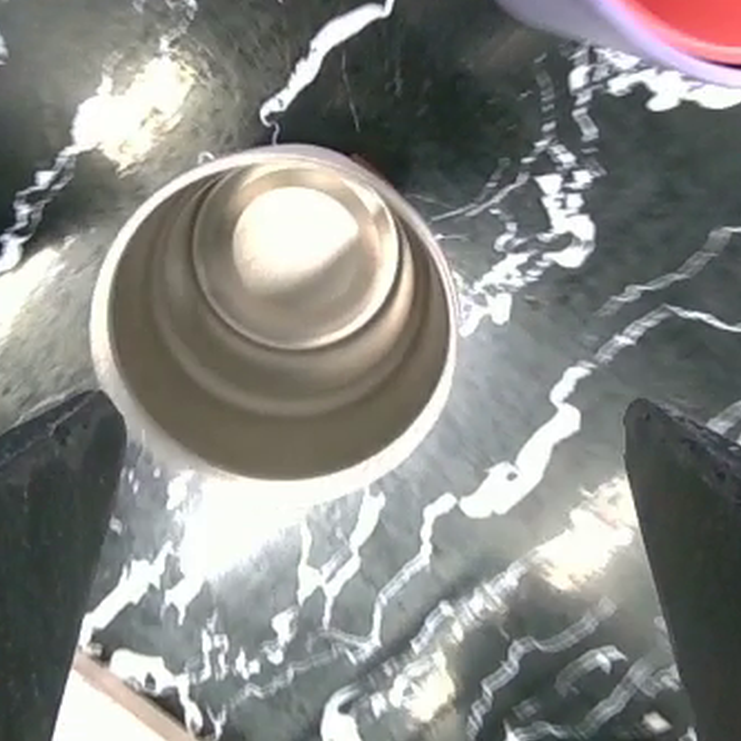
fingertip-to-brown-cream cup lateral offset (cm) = left by 3
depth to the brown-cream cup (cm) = 25
